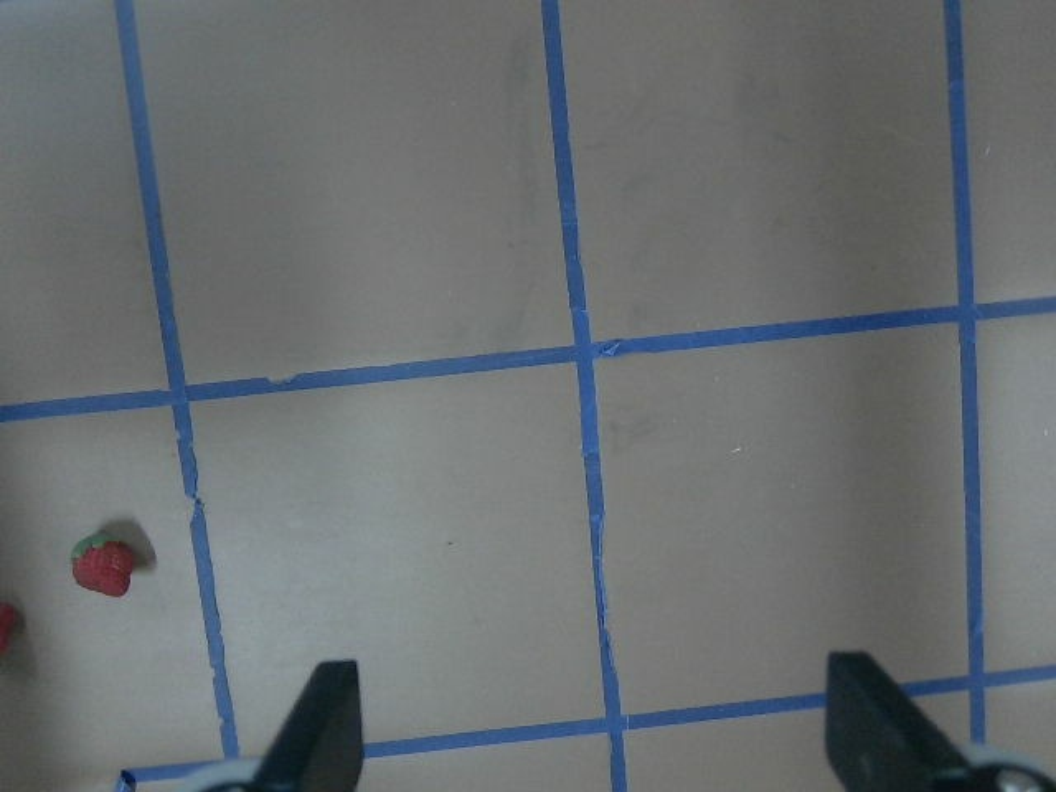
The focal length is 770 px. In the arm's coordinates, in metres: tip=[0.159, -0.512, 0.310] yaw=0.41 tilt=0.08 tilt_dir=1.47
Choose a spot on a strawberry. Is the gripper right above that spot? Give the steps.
Strawberry: pixel (104, 561)
Spot straight below the gripper: (538, 474)
Offset right in the image ≈ -0.250 m
Offset up in the image ≈ -0.041 m
Image right, in the arm's axes = (cos(yaw), sin(yaw)) = (cos(0.41), sin(0.41)) = (0.917, 0.399)
Image up, in the arm's axes = (-sin(yaw), cos(yaw)) = (-0.399, 0.917)
Move = offset right × image right + offset up × image up = -0.250 × (0.917, 0.399) + (-0.041) × (-0.399, 0.917) = (-0.213, -0.137) m
New position = tip + move = (0.159, -0.512) + (-0.213, -0.137) = (-0.054, -0.649) m
Distance to move = √((-0.213)² + (-0.137)²) = 0.253 m
Lined up (within 0.02 m)? 0.253 ≥ 0.02, so no
